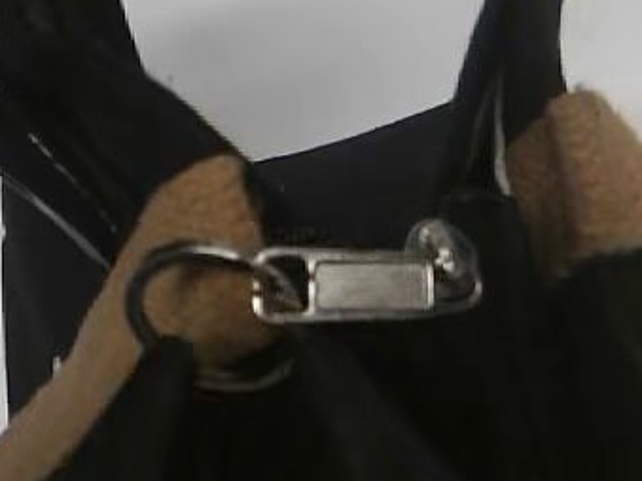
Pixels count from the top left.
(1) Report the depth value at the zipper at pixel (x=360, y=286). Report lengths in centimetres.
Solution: about 11.4 centimetres
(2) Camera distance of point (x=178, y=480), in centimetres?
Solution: about 10.0 centimetres
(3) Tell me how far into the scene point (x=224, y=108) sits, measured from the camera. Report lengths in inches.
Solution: about 12.6 inches
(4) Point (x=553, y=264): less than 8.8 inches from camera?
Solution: yes
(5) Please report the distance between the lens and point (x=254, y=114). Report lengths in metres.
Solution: about 0.320 metres
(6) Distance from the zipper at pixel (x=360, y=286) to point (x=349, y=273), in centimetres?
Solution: about 0.2 centimetres
